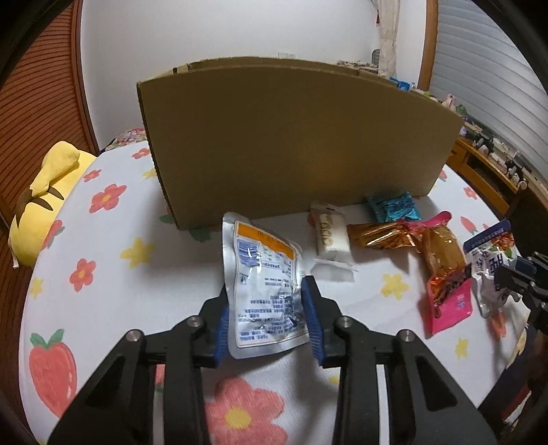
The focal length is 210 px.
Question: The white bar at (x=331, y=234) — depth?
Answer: 155 mm

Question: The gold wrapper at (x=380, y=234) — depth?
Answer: 154 mm

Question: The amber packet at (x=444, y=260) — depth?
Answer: 125 mm

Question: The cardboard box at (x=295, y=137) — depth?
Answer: 127 mm

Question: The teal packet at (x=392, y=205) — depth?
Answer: 183 mm

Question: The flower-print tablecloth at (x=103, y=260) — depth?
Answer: 138 mm

